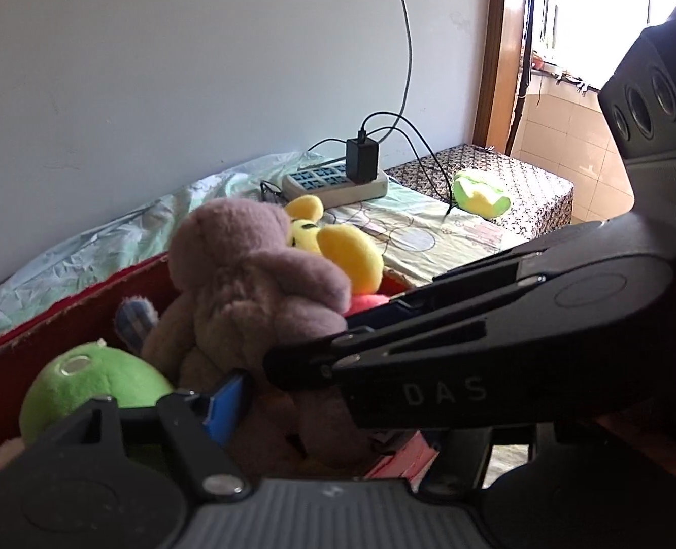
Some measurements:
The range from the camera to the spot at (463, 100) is 124 centimetres.
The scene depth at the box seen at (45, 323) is 18 centimetres.
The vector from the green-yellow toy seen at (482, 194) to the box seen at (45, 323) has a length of 85 centimetres.
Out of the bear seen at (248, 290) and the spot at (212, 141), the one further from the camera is the spot at (212, 141).
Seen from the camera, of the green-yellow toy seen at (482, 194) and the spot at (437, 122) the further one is the spot at (437, 122).
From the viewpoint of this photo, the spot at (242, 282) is 16 centimetres away.
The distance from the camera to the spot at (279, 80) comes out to 67 centimetres.
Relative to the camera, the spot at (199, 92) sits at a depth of 56 centimetres.
